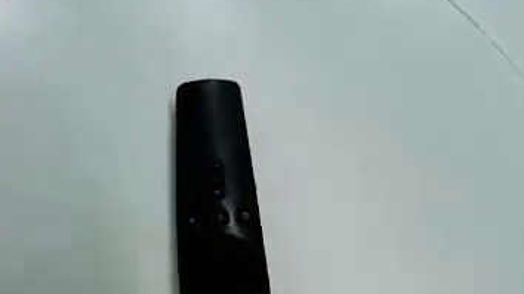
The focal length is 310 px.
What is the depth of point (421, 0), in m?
0.271
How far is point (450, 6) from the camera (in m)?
0.276
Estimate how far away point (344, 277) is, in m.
0.138
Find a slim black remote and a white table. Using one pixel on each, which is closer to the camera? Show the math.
Slim black remote: pixel (215, 219), depth: about 13.0 cm
White table: pixel (430, 121), depth: about 18.3 cm
Depths: 13.0 < 18.3
Closer: slim black remote
